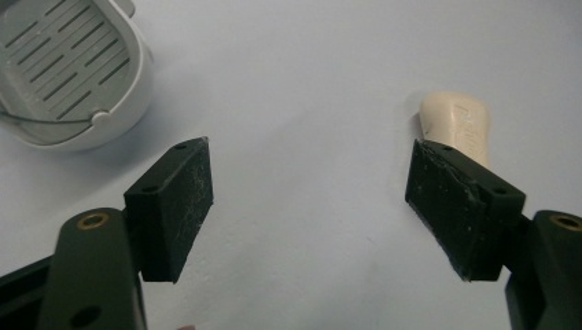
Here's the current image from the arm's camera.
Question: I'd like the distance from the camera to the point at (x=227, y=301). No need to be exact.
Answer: Around 17 centimeters.

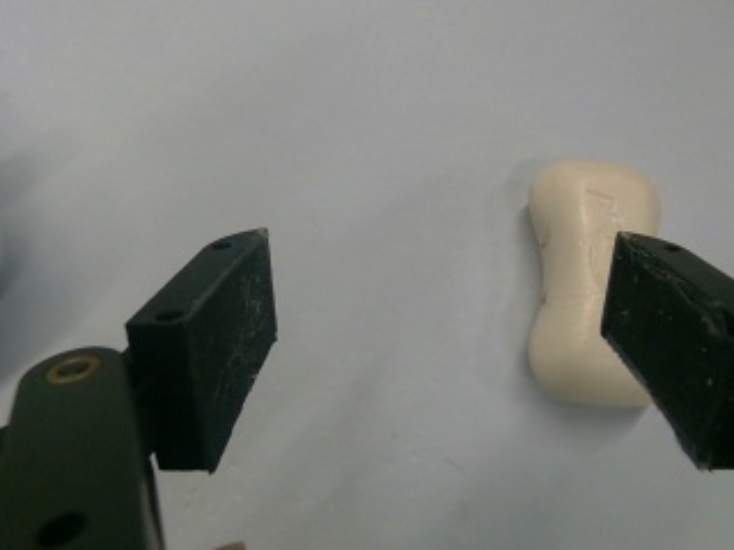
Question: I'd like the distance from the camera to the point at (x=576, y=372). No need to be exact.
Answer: Around 16 centimeters.

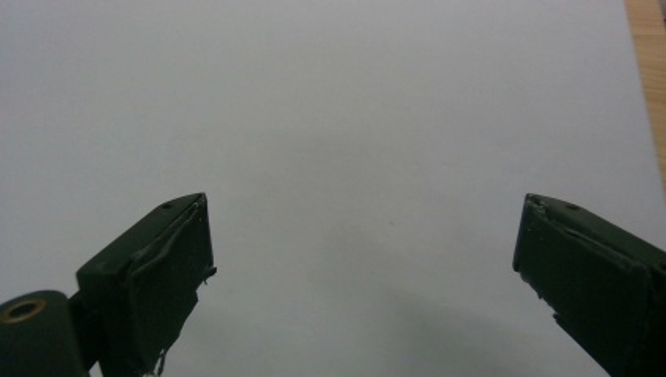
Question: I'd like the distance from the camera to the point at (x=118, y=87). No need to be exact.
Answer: Around 22 centimeters.

